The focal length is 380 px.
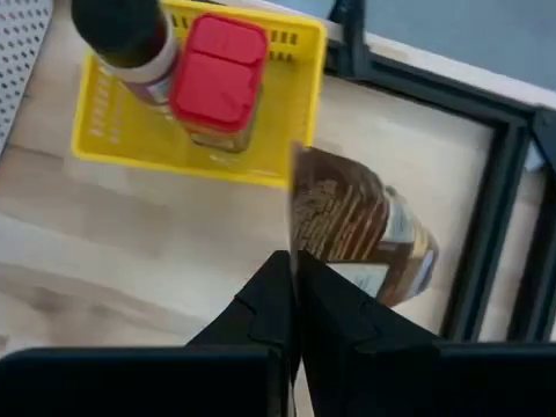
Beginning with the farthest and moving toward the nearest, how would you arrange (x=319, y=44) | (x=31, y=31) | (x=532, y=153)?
(x=532, y=153) → (x=31, y=31) → (x=319, y=44)

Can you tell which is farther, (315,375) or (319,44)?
(319,44)

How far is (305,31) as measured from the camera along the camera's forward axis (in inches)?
9.99

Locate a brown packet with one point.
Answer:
[359, 232]

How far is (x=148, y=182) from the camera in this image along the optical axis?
0.961 ft

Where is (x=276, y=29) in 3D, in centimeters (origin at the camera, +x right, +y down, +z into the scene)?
(-0.1, -12.1, 25.5)

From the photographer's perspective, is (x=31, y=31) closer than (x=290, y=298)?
No

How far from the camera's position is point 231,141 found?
0.241 meters

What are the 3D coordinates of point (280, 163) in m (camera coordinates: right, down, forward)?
(0.002, -0.035, 0.296)

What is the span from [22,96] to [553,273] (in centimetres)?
43.1

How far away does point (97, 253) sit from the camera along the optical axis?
0.288 meters

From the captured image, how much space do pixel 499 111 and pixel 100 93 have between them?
0.295m

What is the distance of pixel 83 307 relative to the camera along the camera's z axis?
0.286m

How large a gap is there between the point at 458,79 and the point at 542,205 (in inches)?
4.84

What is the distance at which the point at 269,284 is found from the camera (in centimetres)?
8.2

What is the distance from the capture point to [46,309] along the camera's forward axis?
0.284 meters

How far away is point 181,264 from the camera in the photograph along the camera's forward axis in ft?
0.961

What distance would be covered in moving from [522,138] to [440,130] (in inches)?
2.33
